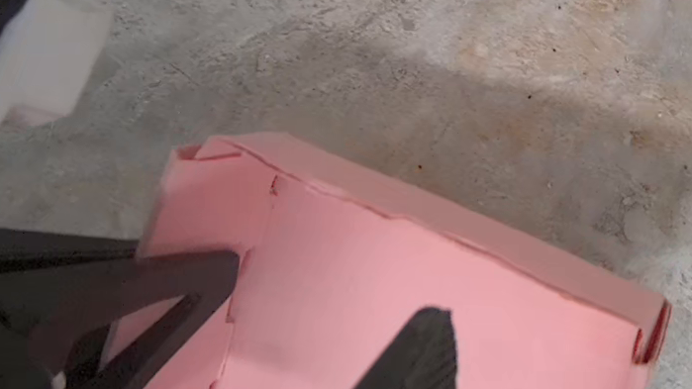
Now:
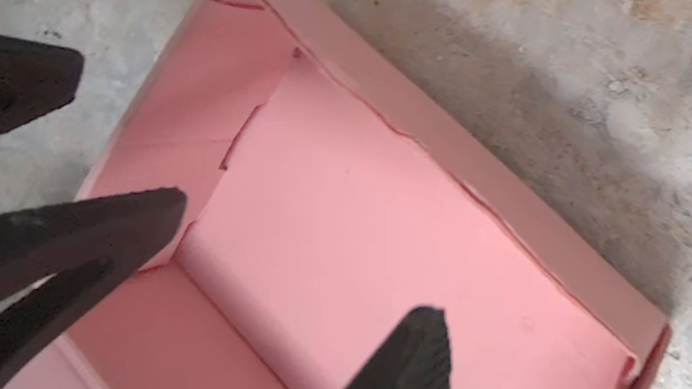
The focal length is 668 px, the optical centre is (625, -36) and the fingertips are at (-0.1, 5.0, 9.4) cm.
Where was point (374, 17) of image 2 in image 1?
[419, 178]
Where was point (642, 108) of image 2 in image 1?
[650, 214]
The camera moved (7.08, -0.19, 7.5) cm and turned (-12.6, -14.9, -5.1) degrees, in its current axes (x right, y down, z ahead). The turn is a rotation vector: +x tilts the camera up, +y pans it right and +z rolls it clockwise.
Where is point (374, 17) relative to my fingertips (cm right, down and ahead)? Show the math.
Match in image 1: (419, 178)
Lens distortion: small
Without the rotation = (419, 178) rotated by (12.6, 14.9, 5.1) degrees = (594, 8)
Disparity in x = 594 − 374 = 220 px
Pixels from centre = 594 − 625 = -31 px
Depth = (focal length × move right − pixels from centre × move ahead) ÷ disparity = (668 × 7.08 − (-31) × 7.5) ÷ 220 = (4729.44 − (-232.5)) ÷ 220 = 4961.94 ÷ 220 = 22.6 cm
Right of the camera ≈ -8.4 cm
Down from the camera ≈ 1.6 cm
From the fingertips = (right, down, depth) − fingertips = (-8.4, 1.6, 22.6) − (-0.1, 5.0, 9.4) = (-8.3, -3.4, 13.2) cm
Between the fingers? no
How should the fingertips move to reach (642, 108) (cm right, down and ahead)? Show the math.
Match in image 1: (650, 214)
Lens distortion: small
Without the rotation = (650, 214) rotated by (12.6, 14.9, 5.1) degrees = (808, 72)
Disparity in x = 808 − 642 = 166 px
Pixels from centre = 808 − 625 = 183 px
Depth = (focal length × move right − pixels from centre × move ahead) ÷ disparity = (668 × 7.08 − 183 × 7.5) ÷ 166 = (4729.44 − 1372.5) ÷ 166 = 3356.94 ÷ 166 = 20.2 cm
Right of the camera ≈ 0.5 cm
Down from the camera ≈ 4.1 cm
From the fingertips = (right, down, depth) − fingertips = (0.5, 4.1, 20.2) − (-0.1, 5.0, 9.4) = (0.6, -0.9, 10.8) cm
Between the fingers? no
